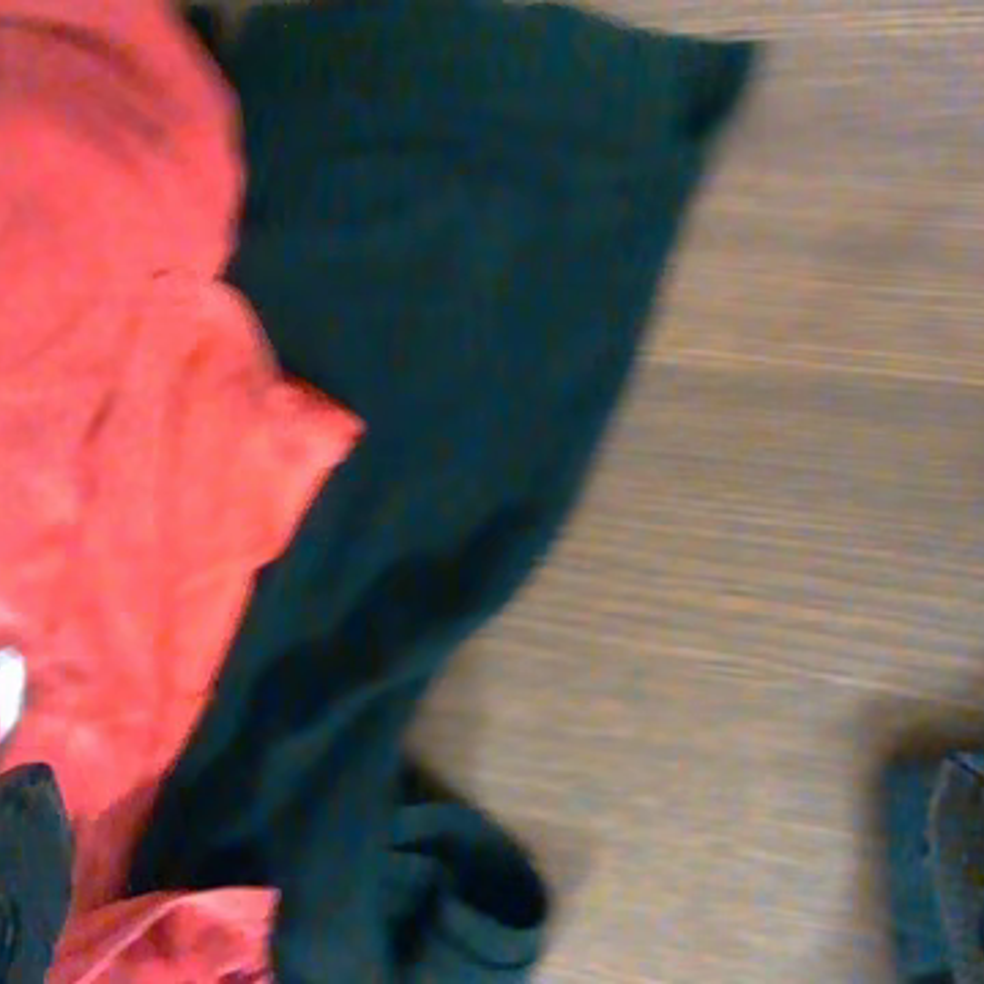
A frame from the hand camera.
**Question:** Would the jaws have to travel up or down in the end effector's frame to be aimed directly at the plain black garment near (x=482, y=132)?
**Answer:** up

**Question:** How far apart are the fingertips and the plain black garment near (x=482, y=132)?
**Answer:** 26.4 cm

